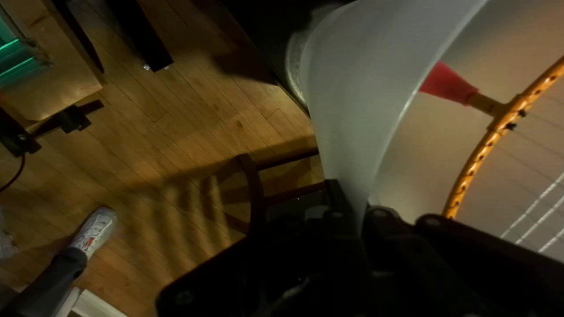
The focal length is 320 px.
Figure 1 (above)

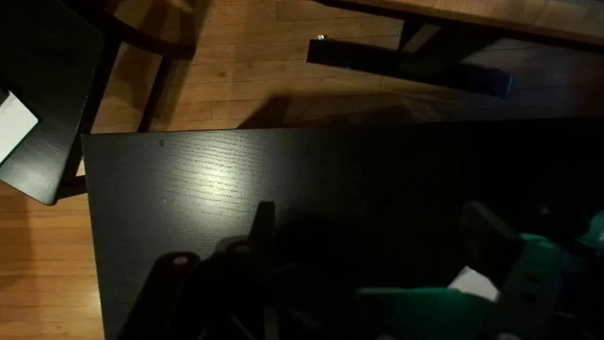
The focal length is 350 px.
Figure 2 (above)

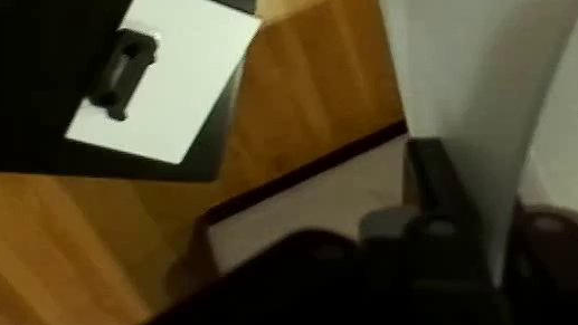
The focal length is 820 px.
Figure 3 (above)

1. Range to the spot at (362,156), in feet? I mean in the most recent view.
7.0 feet
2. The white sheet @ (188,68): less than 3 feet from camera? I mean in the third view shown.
No
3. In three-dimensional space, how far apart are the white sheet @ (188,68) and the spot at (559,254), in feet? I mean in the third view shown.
3.9 feet
